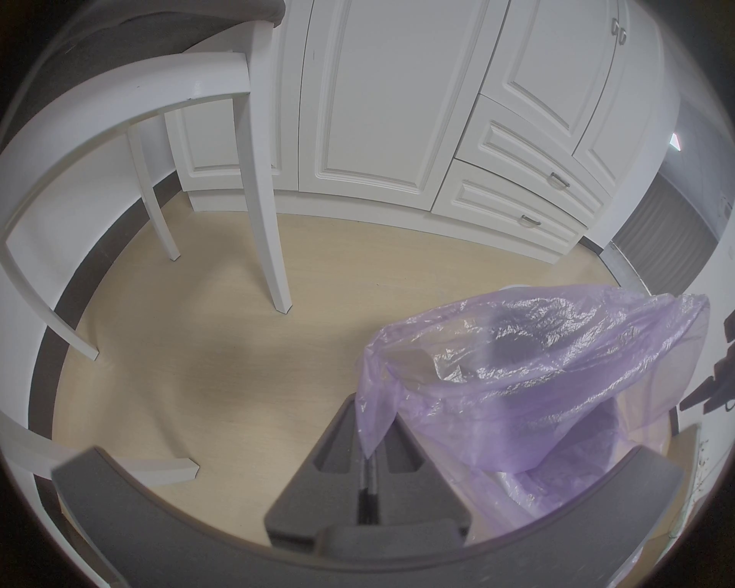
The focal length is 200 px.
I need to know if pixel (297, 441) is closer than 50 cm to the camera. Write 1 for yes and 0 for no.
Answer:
1
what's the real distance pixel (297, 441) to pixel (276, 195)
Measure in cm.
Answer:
Approx. 60.9 cm.
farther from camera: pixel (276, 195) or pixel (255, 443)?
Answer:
Pixel (276, 195).
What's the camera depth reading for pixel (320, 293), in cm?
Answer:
Approx. 42.2 cm.
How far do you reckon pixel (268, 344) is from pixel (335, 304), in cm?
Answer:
Approx. 15.4 cm.
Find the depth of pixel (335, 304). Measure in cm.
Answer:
Approx. 41.2 cm.
